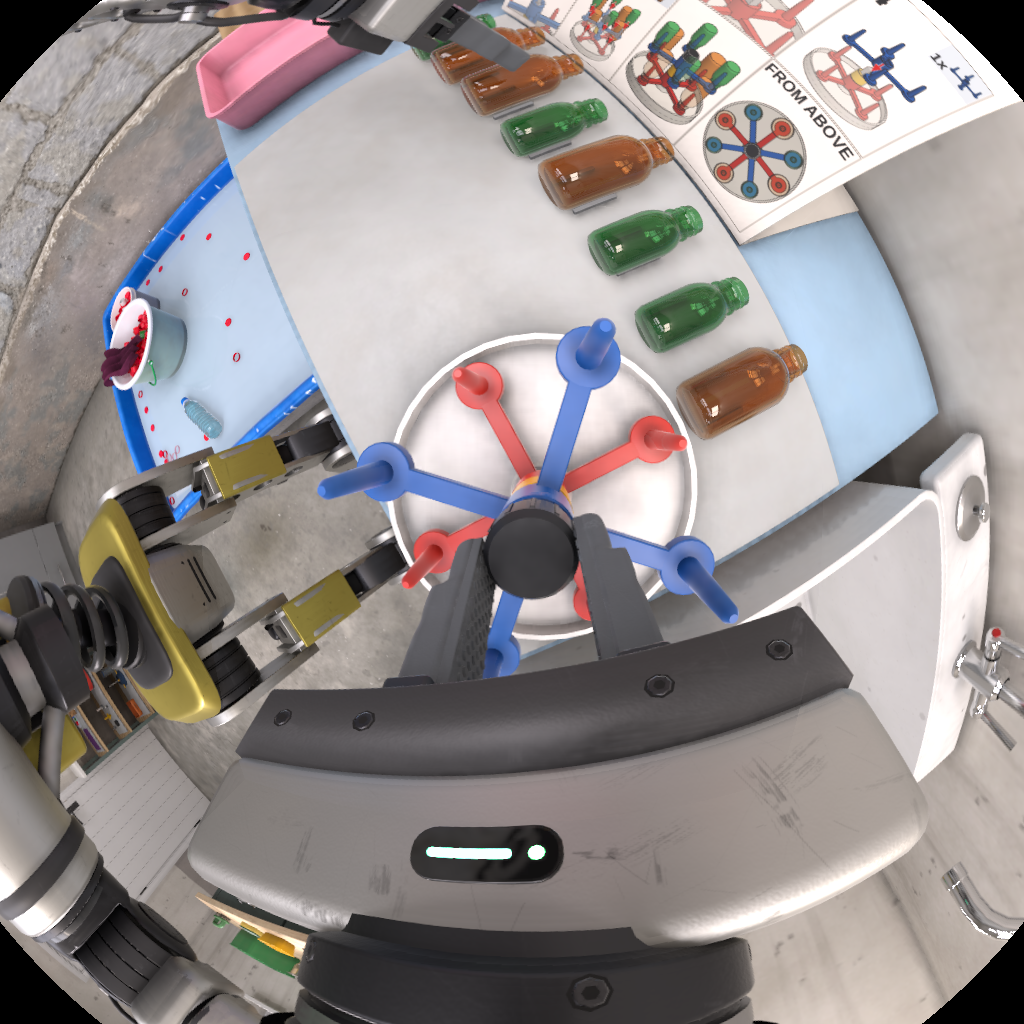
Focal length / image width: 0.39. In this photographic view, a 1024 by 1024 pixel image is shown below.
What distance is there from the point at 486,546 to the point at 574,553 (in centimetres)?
3.1

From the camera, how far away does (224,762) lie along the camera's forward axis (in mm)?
1644

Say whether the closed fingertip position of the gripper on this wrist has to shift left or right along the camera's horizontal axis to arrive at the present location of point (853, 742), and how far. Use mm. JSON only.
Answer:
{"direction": "right", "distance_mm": 35}

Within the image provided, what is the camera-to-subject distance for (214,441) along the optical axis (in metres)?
1.02

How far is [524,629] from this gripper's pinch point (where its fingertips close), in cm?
16.3

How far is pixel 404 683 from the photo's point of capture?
0.08 meters

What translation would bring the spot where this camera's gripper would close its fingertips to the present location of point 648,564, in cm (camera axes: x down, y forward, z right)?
(1.3, 4.5, 6.3)

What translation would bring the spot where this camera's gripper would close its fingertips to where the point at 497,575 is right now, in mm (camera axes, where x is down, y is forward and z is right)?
(8, -12, -13)

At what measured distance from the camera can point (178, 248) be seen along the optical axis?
0.88 metres

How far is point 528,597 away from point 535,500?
3.6cm

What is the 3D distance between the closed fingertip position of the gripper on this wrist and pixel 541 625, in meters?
0.17

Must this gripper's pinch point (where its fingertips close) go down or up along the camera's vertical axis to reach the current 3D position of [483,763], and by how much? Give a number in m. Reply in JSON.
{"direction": "down", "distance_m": 0.022}

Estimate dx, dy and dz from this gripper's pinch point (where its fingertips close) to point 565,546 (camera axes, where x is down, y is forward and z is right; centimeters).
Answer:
(-0.2, -1.7, 1.0)

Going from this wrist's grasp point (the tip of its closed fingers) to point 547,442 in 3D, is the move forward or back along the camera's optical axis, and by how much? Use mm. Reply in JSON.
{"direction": "forward", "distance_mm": 121}

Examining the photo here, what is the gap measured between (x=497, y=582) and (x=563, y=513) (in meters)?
0.04

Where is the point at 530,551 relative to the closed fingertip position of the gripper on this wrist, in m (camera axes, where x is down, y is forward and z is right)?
(-0.001, -0.015, -0.002)

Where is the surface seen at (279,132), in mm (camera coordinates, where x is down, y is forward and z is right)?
(-419, 235, -257)

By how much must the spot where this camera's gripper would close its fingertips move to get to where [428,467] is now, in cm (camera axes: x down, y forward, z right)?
(-4.7, 13.3, -6.9)

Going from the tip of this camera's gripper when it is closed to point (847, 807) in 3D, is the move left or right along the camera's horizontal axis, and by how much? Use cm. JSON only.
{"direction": "right", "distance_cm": 3.0}

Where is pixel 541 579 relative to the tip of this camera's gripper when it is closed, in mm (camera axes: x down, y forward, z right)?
(10, -13, 2)
